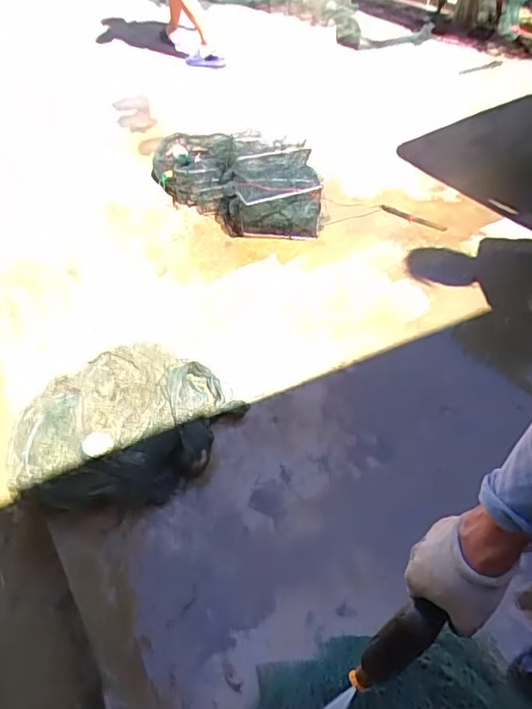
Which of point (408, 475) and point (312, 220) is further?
point (312, 220)

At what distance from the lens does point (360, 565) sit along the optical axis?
1.070m

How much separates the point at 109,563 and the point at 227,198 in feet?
3.707

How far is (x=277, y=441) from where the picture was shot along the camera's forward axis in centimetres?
125.4

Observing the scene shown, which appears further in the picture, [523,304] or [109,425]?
[523,304]

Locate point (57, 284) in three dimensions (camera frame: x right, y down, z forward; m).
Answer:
(-0.643, -0.215, 1.605)

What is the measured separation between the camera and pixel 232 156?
68.72 inches

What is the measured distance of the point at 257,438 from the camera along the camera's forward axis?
125.4 centimetres

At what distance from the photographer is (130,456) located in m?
1.137

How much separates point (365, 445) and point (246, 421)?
294 millimetres

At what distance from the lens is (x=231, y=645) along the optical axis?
0.985 metres

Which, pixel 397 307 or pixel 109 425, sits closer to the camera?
pixel 109 425

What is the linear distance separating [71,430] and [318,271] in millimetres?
936

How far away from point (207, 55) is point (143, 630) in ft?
6.894

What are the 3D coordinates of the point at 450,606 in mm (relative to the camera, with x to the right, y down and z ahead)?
(178, 244, 502)

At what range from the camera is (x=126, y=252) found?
64.78 inches

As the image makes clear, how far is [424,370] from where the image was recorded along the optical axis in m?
1.376

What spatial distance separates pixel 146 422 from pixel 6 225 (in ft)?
2.867

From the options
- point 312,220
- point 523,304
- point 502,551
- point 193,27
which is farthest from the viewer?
point 193,27

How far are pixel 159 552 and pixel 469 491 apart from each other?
68.9 centimetres

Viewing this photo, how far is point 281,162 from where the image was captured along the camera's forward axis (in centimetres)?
169.4

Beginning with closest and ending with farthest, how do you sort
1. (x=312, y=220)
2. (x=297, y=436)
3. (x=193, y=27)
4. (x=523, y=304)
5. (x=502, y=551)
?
(x=502, y=551), (x=297, y=436), (x=523, y=304), (x=312, y=220), (x=193, y=27)

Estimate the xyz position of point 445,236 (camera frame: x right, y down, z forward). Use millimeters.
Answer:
(618, -408, 1796)
